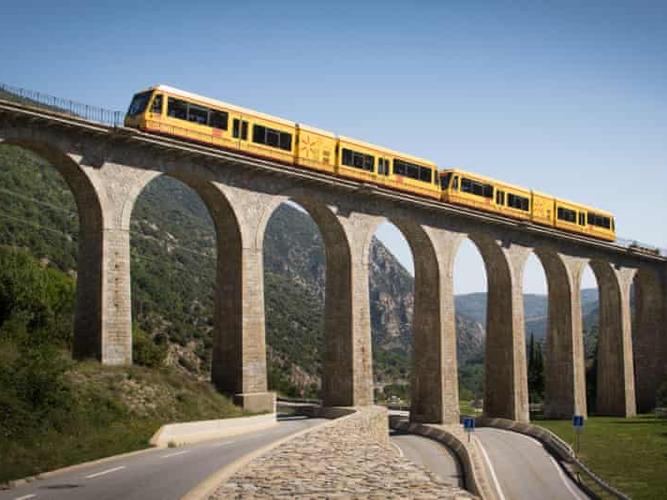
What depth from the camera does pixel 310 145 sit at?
3861 centimetres

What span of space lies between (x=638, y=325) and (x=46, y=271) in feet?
160

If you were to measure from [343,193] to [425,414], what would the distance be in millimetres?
14553

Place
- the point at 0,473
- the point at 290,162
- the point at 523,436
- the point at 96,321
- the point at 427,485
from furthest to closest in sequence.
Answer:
1. the point at 523,436
2. the point at 290,162
3. the point at 96,321
4. the point at 0,473
5. the point at 427,485

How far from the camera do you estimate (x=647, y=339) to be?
6599cm

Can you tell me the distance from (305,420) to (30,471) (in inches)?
811

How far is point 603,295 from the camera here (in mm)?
62344

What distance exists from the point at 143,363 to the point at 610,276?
39.2 metres

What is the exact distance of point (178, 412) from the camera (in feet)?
94.7

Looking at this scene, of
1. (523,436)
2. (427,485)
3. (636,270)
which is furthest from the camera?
(636,270)

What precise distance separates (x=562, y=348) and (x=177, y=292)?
35.4m

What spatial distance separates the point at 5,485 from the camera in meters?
15.5

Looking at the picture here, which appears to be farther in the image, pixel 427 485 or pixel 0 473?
pixel 0 473

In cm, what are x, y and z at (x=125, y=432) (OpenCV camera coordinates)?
(-646, 565, 2407)

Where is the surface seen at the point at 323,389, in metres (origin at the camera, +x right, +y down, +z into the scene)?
(-0.52, 7.47, 41.26)

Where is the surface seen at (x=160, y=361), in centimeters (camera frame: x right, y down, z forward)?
(-886, 574, 3979)

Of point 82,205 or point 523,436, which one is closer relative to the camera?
point 82,205

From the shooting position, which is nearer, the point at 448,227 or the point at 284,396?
the point at 448,227

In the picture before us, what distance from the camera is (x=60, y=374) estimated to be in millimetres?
24974

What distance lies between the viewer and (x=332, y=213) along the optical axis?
40568 mm

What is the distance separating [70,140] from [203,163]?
6.17m

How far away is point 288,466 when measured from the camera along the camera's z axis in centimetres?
1467

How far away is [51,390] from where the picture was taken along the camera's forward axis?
2336 cm
